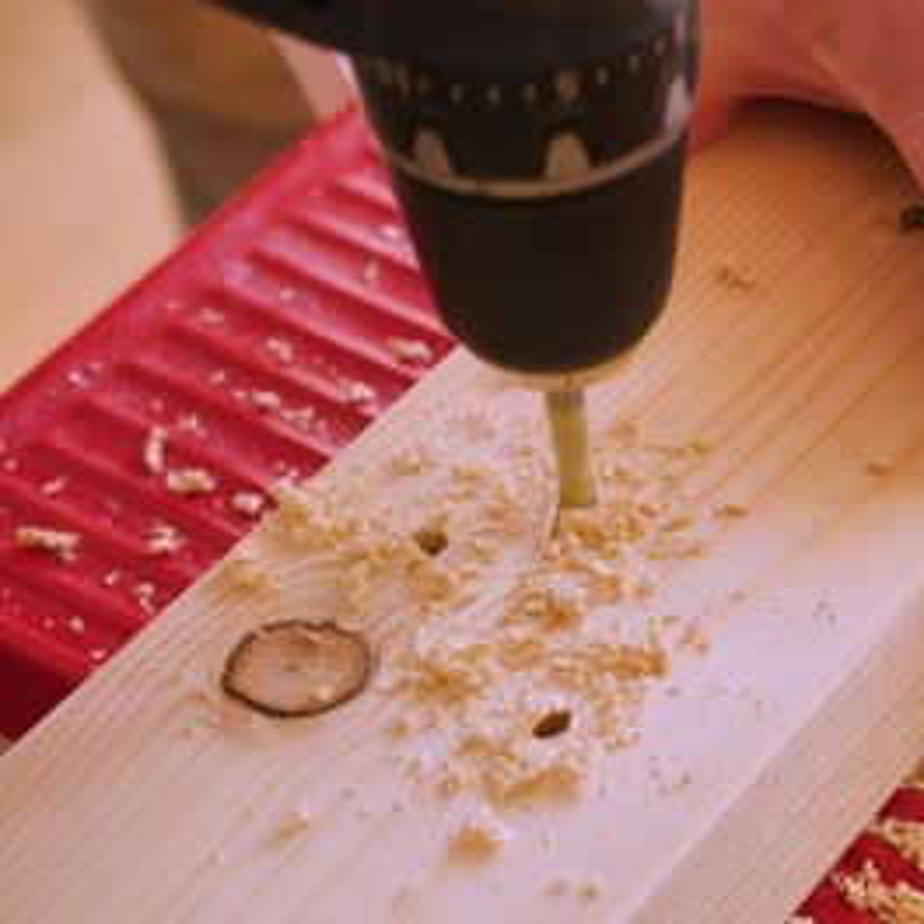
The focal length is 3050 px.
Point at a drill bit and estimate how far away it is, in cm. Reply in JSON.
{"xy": [572, 449], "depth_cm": 58.3}
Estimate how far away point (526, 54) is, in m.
0.469
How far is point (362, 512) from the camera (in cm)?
61.7
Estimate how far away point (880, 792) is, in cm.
64.4
